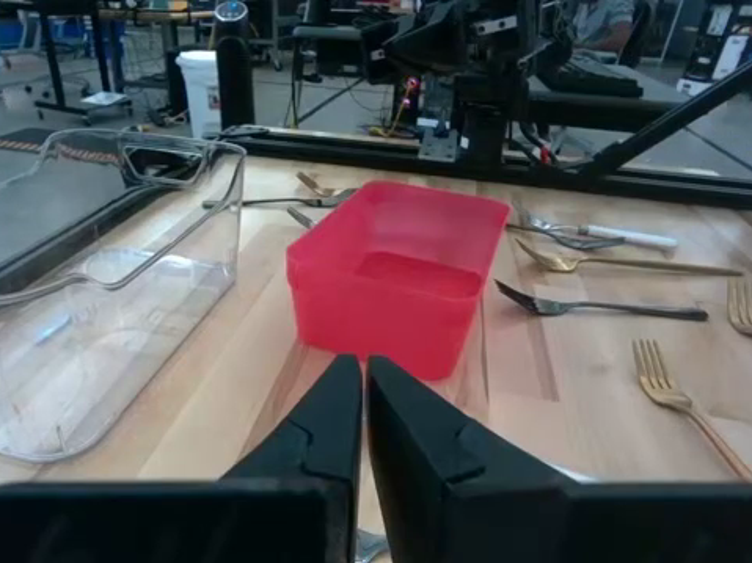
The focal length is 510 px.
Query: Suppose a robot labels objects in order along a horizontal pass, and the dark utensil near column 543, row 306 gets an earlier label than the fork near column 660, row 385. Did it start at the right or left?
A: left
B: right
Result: A
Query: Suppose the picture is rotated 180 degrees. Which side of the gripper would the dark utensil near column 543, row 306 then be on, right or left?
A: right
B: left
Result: B
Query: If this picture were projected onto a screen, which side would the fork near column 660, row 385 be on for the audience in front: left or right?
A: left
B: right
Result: B
